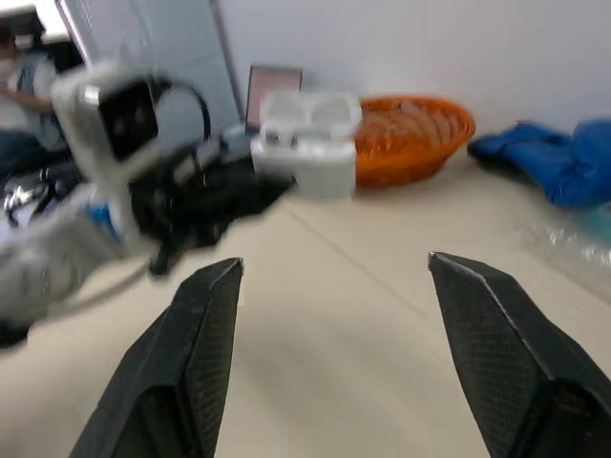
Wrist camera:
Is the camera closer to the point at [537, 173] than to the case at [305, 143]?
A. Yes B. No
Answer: B
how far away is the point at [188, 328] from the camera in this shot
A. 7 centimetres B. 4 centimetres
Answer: A
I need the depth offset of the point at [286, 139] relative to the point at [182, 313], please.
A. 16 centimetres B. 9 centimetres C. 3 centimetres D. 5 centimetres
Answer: A
